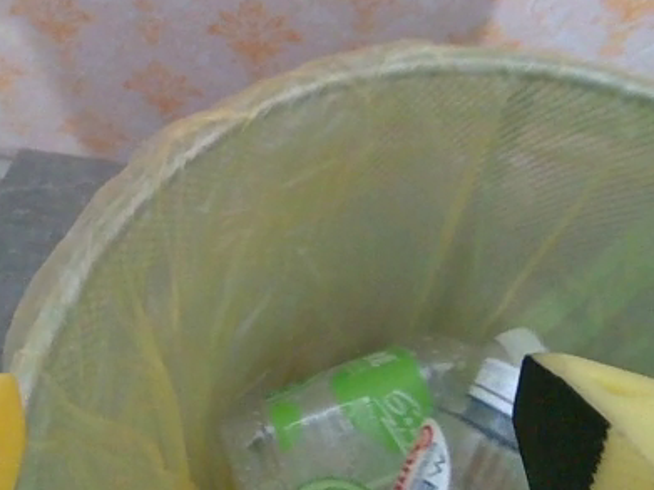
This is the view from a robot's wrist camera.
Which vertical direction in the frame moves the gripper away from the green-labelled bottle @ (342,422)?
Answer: Up
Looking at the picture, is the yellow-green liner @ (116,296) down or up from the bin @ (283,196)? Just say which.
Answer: Down
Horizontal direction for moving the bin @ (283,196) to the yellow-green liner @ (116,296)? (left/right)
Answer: Left
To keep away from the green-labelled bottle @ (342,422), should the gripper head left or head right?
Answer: Left
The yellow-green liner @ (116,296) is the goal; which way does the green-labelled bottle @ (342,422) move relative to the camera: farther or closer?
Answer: Closer
